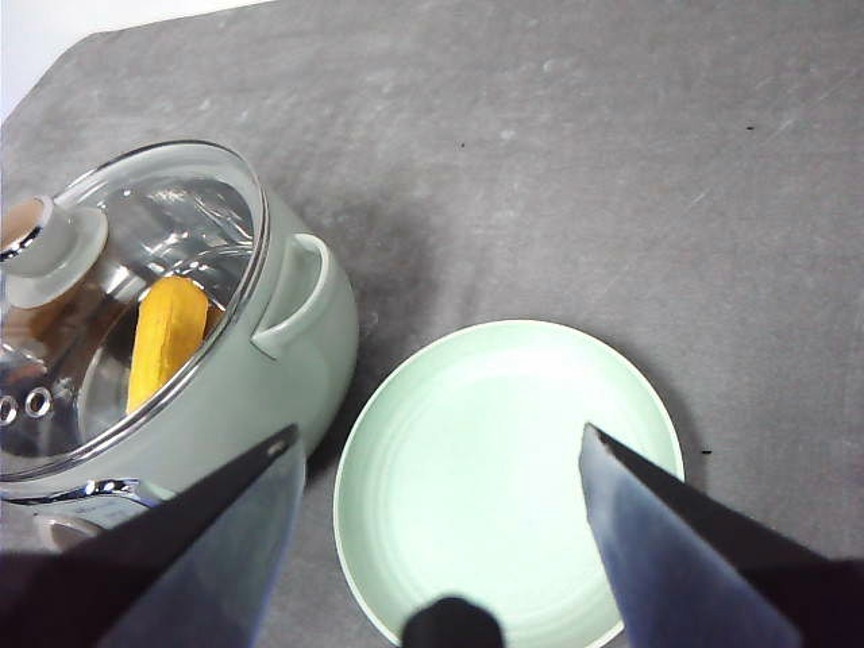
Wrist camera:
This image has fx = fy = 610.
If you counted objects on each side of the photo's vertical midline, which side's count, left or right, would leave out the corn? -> right
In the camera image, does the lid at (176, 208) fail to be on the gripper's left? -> no
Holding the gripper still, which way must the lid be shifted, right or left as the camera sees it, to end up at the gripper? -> right
